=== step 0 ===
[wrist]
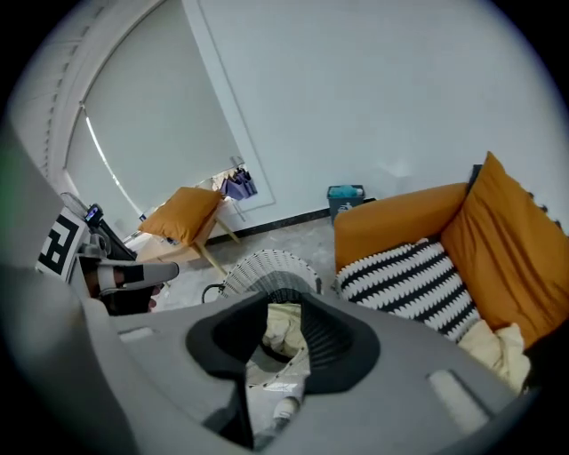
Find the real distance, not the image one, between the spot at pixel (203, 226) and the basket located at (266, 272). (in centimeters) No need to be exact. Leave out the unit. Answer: 46
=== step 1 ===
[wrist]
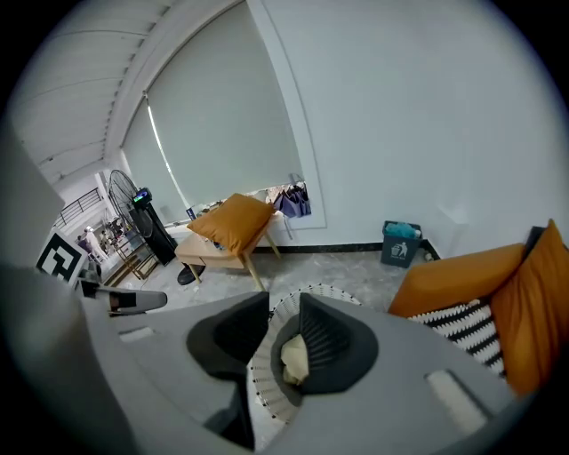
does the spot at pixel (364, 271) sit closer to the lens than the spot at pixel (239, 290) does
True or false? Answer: True
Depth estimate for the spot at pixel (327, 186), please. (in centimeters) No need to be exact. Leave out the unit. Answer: 78
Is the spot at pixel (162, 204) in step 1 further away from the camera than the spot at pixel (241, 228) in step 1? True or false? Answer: True
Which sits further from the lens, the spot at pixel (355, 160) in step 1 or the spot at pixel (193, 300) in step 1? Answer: spot at pixel (193, 300) in step 1
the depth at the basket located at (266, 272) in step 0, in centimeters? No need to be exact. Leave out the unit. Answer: 57
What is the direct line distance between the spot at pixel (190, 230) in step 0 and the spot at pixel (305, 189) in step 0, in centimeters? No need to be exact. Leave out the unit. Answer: 77
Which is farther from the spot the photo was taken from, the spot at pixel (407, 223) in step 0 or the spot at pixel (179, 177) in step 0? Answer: spot at pixel (179, 177) in step 0
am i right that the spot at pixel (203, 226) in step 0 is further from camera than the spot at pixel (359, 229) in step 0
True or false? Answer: True
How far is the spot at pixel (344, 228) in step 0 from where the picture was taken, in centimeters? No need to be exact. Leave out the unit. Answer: 35
